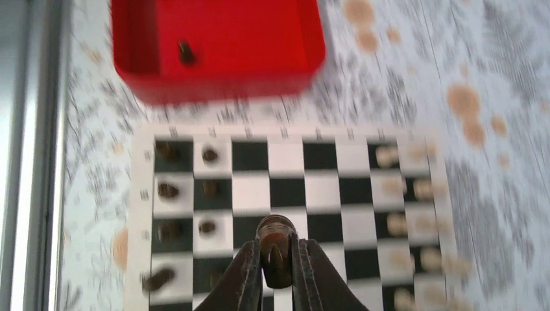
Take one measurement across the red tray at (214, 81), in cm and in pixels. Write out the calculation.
True size ~ 18.7 cm
Edges: (113, 52), (325, 52)
Apparent size = 325 - 113 = 212 px
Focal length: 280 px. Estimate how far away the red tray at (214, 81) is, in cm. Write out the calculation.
Depth = focal length * true size / apparent size = 280 * 18.7 / 212 = 24.7 cm
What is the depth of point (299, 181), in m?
0.29
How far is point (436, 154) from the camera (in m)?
0.32
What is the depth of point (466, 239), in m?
0.31
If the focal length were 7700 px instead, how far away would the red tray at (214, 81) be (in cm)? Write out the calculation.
Depth = focal length * true size / apparent size = 7700 * 18.7 / 212 = 679.2 cm
